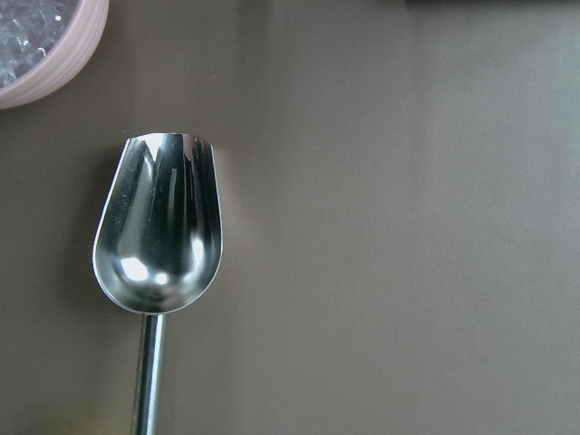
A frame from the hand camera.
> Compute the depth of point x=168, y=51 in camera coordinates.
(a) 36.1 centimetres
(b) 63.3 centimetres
a
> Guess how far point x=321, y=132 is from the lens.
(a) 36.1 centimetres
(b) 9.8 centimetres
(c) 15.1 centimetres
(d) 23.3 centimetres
a
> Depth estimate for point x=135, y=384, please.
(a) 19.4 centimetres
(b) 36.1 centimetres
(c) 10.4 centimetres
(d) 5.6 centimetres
b
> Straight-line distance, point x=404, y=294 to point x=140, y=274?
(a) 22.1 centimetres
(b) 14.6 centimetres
a
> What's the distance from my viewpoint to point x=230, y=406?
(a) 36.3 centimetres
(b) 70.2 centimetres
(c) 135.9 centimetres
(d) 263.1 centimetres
a
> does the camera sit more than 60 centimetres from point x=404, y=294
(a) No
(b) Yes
a
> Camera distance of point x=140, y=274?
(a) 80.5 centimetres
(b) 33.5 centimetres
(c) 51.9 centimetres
b
